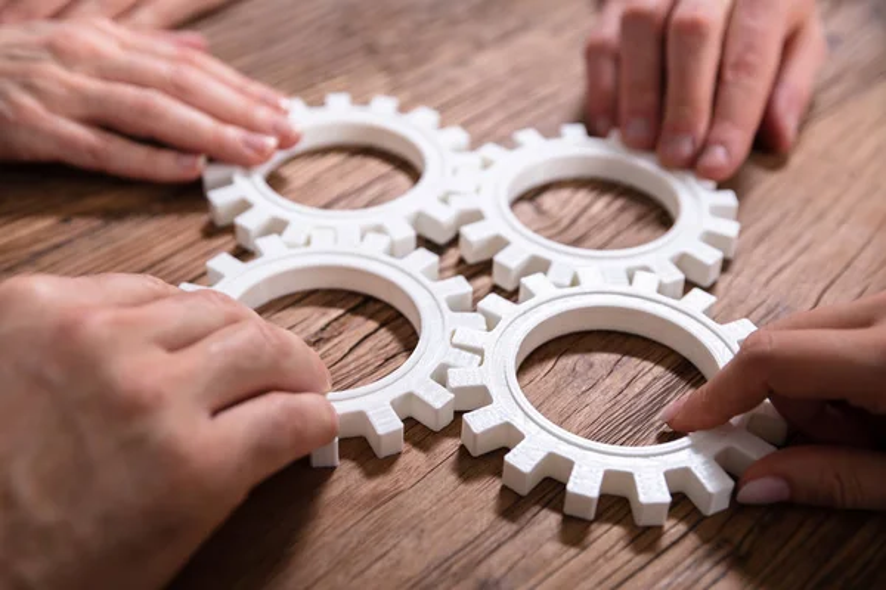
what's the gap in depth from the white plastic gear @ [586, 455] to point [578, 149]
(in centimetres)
14.4

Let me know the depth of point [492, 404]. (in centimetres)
48.5

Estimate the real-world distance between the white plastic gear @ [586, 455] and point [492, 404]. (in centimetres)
3.7

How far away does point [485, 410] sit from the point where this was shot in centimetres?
48.2

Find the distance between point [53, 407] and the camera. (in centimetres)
42.4

